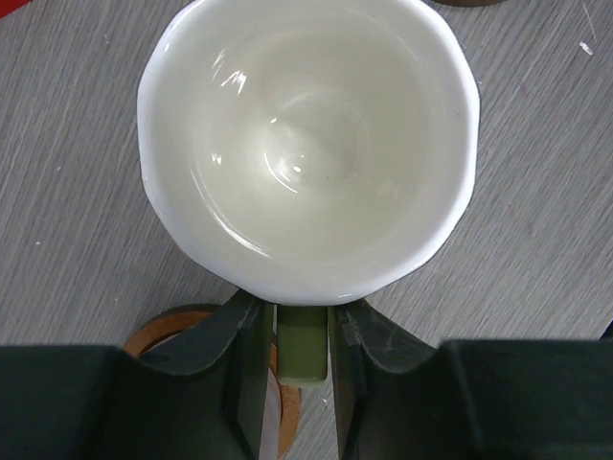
point (89, 335) or the cream-yellow cup seen at (306, 144) farther away: Point (89, 335)
point (576, 281) camera depth: 227 millimeters
point (90, 136) vs point (422, 66) nearer: Point (422, 66)
camera range to point (442, 232): 99 millimeters
point (131, 182) z distance from camera: 222 millimeters
sensor-to-point (253, 236) distance: 106 millimeters
est. distance the cream-yellow cup seen at (306, 144) to point (422, 66): 35 millimeters
